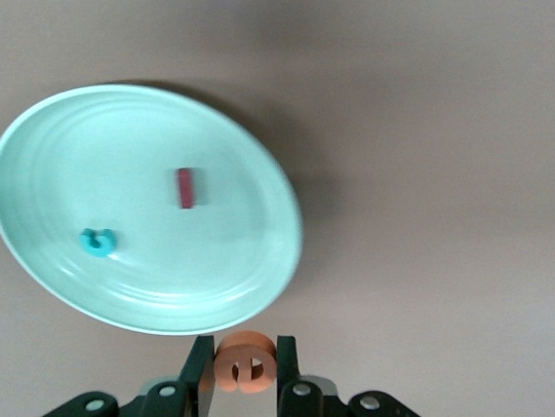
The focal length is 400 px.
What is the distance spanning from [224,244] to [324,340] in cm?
13.6

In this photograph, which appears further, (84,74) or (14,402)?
(14,402)

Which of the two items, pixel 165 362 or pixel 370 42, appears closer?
pixel 370 42

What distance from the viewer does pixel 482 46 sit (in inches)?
8.39

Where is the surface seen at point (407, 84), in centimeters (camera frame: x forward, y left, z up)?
(22.5, -7.3, 7.0)

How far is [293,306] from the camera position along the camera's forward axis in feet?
1.069

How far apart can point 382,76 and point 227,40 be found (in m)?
0.088

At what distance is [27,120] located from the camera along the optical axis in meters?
0.213

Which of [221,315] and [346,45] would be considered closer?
[346,45]

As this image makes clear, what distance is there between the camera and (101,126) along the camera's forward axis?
237 mm

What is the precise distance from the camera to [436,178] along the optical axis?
258 mm

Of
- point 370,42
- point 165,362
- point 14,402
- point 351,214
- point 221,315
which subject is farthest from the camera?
point 14,402

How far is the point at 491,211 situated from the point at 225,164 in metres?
0.182

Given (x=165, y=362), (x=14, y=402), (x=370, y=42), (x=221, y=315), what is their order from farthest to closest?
1. (x=14, y=402)
2. (x=165, y=362)
3. (x=221, y=315)
4. (x=370, y=42)

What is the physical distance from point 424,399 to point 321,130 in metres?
0.305

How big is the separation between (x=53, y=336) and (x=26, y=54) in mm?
252

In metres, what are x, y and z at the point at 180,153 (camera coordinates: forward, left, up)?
(0.246, 0.061, 0.034)

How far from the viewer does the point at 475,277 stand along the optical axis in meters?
0.304

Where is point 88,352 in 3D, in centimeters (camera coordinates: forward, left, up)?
(36.7, 17.8, -13.5)

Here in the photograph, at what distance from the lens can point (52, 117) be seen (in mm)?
222

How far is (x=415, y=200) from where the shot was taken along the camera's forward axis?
0.879 ft

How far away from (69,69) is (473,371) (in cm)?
40.6

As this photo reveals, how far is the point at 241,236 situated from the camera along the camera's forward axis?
27.9cm
